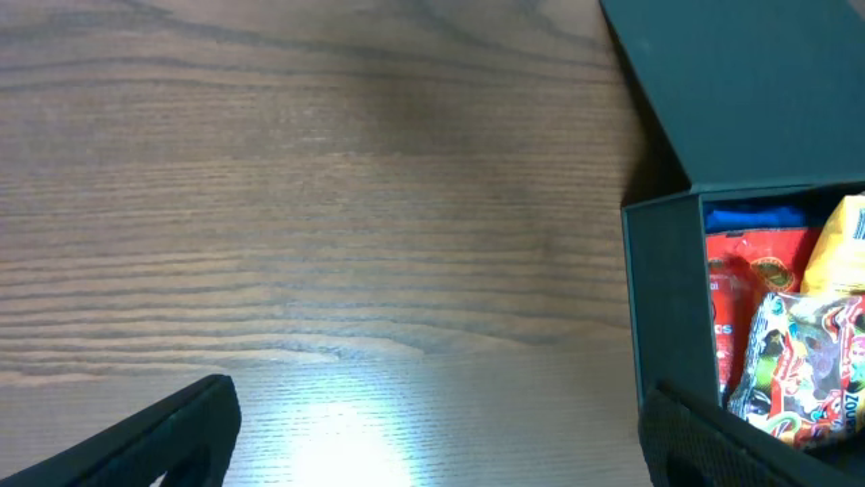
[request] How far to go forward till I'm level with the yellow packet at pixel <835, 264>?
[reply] 17.0cm
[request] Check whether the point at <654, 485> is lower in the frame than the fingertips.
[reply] yes
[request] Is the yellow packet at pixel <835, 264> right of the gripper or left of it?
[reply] right
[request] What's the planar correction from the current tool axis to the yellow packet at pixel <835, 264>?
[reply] right: 25.2cm and down: 5.9cm
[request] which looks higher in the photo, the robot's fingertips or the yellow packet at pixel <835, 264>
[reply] the yellow packet at pixel <835, 264>
